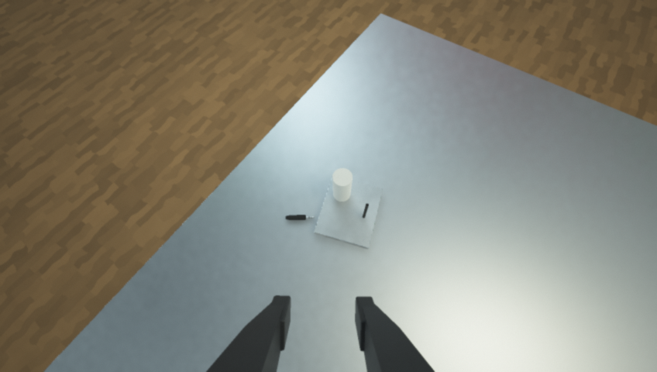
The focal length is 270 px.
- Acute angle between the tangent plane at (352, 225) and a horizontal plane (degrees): 0
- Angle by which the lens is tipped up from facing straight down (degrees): 24
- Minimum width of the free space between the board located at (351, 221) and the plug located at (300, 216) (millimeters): 8
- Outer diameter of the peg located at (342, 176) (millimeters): 29
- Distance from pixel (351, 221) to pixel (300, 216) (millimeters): 81
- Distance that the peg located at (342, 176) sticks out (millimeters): 61
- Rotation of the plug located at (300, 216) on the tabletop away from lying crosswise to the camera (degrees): 0
